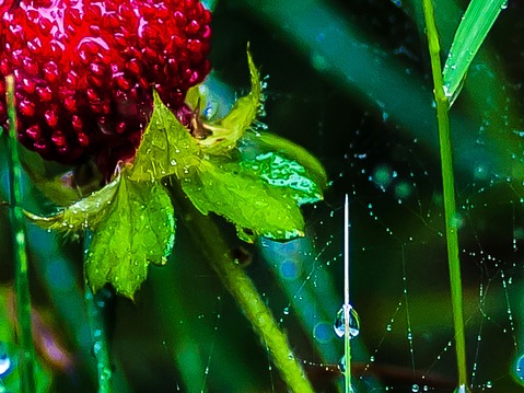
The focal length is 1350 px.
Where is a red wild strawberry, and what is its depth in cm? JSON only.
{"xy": [91, 48], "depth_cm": 7.3}
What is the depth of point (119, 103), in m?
0.073
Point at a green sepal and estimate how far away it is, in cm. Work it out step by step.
Pixel: (202, 177)
Edges: (48, 228), (300, 147)
Span in the image = sqrt((300 - 48)^2 + (228 - 147)^2) = 265 px
True span ≈ 1.4 cm
Depth = focal length * true span / span in the image = 1350 * 1.4 / 265 = 7.1 cm
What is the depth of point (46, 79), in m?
0.073
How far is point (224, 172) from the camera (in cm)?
7.3
